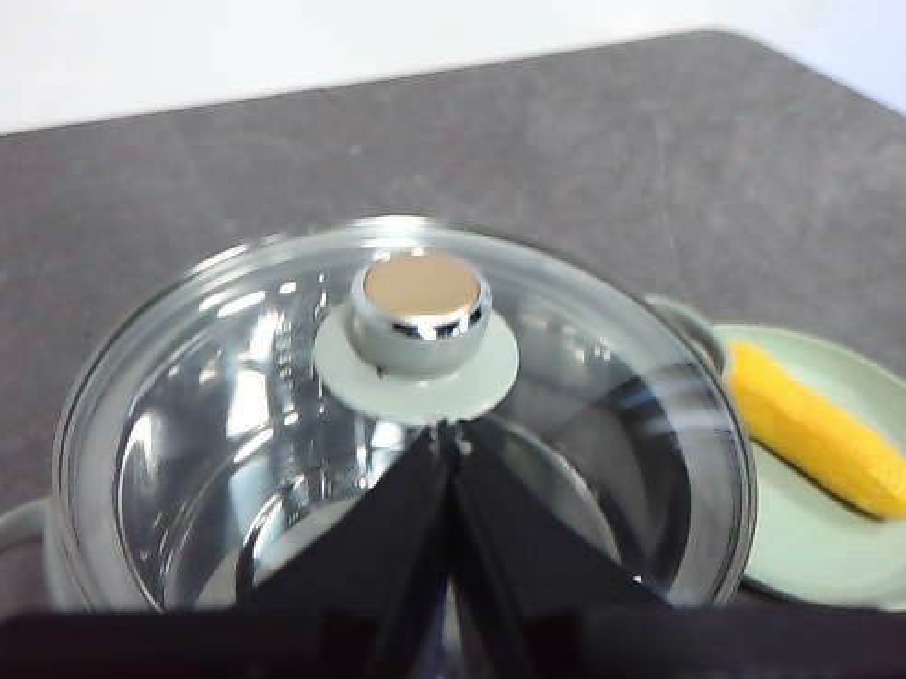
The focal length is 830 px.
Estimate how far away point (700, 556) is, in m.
0.27
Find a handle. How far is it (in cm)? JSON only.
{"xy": [23, 525], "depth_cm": 28.0}
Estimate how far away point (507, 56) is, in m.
0.92
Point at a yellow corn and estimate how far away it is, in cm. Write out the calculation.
Location: (792, 420)
Opposite edges: (798, 466), (841, 408)
Apparent size = √((841 - 798)² + (466 - 408)²) = 72 px
True size ≈ 3.9 cm
Depth = focal length · true size / apparent size = 830 · 3.9 / 72 = 45.0 cm
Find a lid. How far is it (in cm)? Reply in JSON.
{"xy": [260, 392], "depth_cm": 36.3}
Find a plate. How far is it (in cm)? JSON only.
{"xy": [822, 552], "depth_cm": 42.4}
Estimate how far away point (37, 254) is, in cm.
58.0
